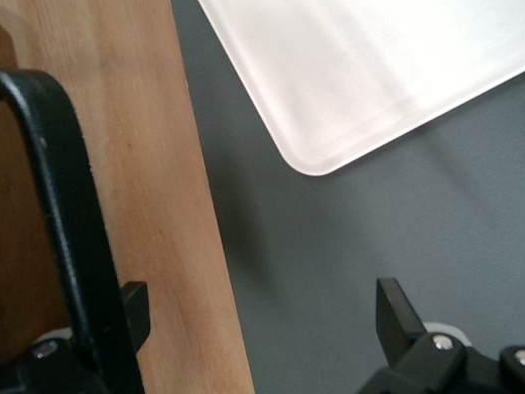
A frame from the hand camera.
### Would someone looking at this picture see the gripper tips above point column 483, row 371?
Yes.

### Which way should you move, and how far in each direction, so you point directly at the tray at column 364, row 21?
Move 7.4 centimetres right and 13.8 centimetres up to align with the tray at column 364, row 21.

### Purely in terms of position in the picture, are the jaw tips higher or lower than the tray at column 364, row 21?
The jaw tips are lower in the picture.

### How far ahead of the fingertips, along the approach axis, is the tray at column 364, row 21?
Close to 17.7 centimetres.

